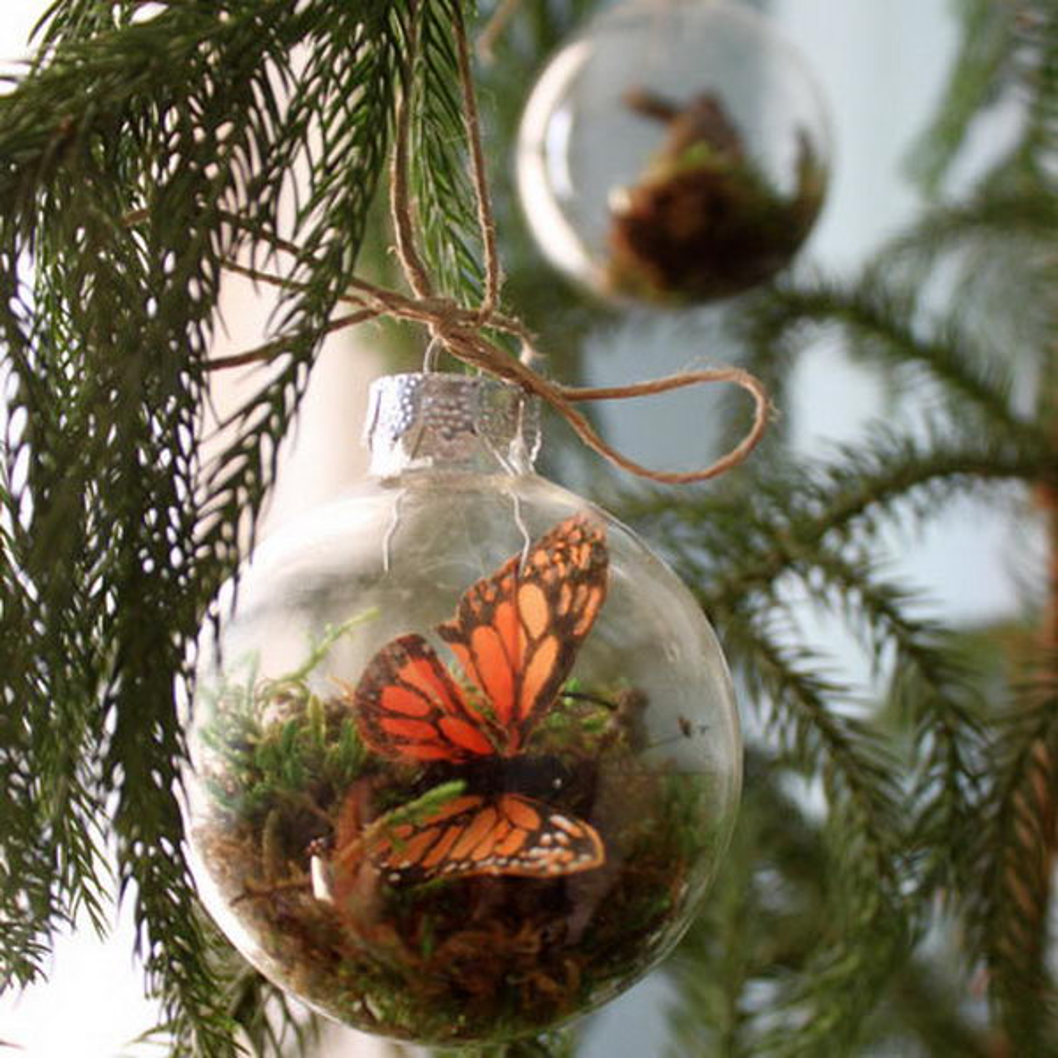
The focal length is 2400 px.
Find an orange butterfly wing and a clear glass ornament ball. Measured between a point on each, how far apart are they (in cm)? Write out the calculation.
Orange butterfly wing: pixel (531, 625), depth: about 31.7 cm
Clear glass ornament ball: pixel (457, 741), depth: about 31.0 cm
Difference in the image plane: about 1.8 cm
Depth difference = 31.7 - 31.0 = 0.7 cm
Straight-line distance = sqrt(difference in the image plane^2 + depth difference^2) = sqrt(1.8^2 + 0.7^2) = 1.9 cm
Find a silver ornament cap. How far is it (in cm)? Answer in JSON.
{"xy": [450, 425], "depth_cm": 34.6}
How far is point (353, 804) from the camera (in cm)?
31.1
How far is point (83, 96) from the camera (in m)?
0.293
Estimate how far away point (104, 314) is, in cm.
29.6
